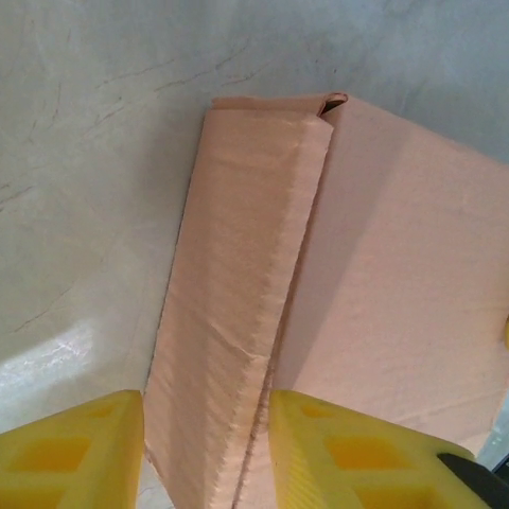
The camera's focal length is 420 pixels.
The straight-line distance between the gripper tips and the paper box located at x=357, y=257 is 4.9 centimetres.
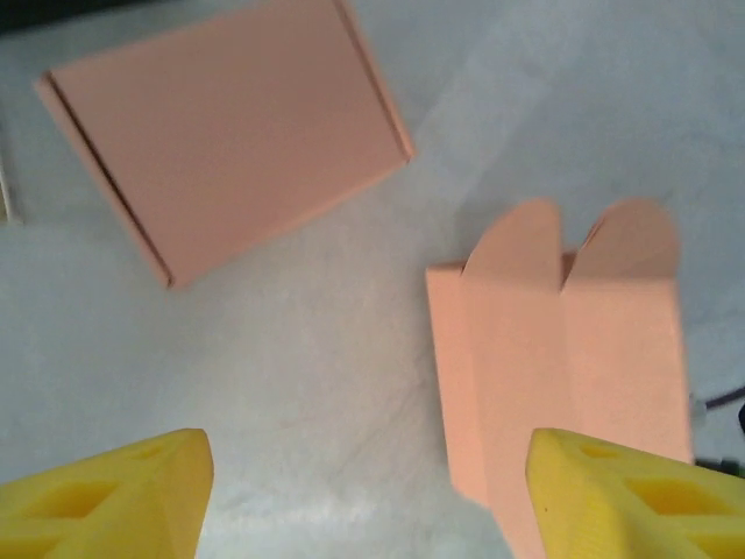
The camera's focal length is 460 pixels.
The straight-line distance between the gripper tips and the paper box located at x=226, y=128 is 17.9 centimetres.
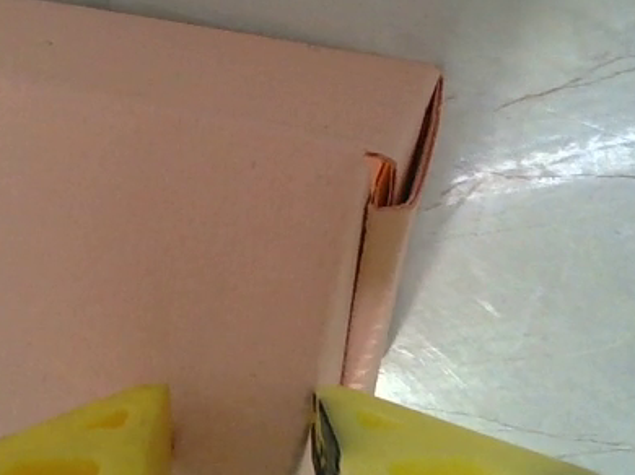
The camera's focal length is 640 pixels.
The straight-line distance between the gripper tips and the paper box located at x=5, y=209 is 5.1 centimetres.
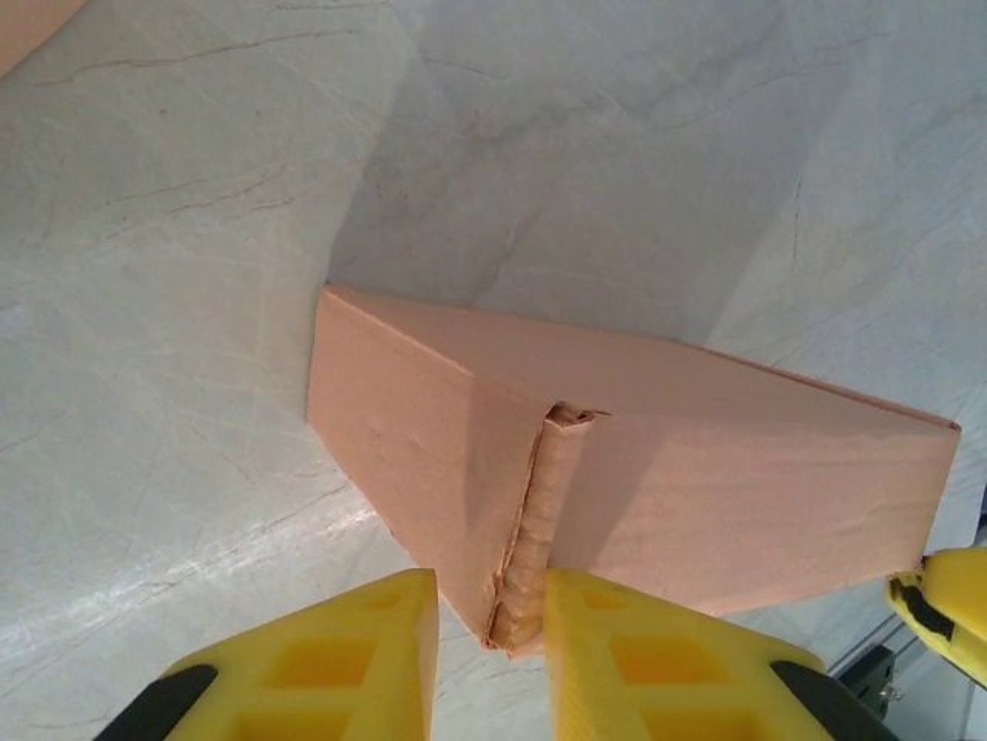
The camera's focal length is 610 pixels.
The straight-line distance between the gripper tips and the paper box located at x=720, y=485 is 4.7 centimetres.
